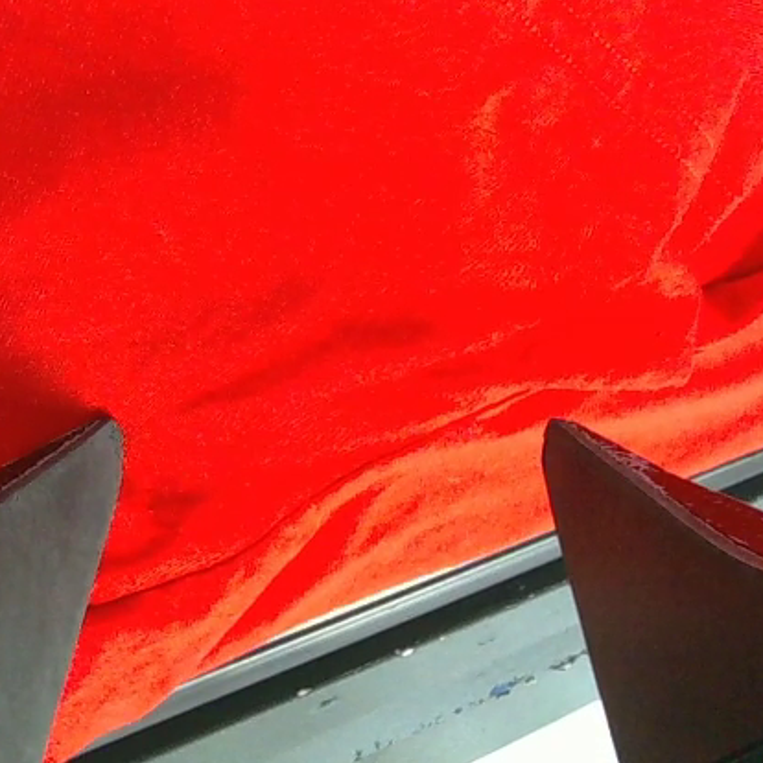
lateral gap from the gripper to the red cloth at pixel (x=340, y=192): right 0.005m
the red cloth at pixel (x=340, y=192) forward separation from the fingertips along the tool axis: 0.033m
